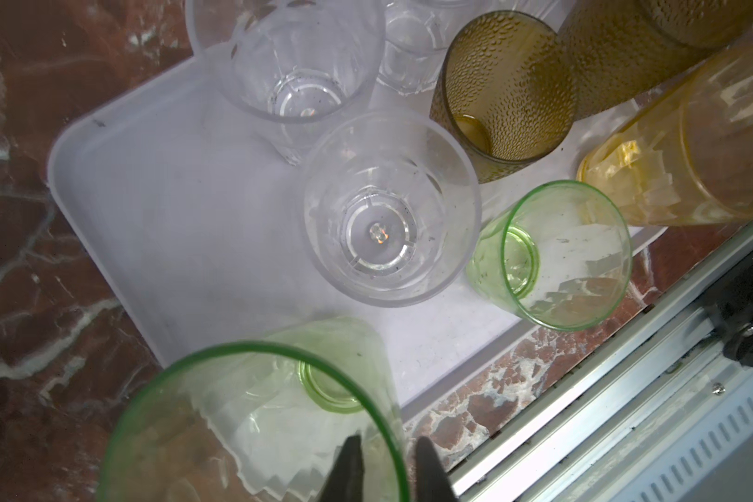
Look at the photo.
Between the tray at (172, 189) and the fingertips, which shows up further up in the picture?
The tray at (172, 189).
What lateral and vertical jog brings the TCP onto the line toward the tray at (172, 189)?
Left 147 mm, then up 43 mm.
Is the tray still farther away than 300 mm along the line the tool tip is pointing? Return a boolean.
False
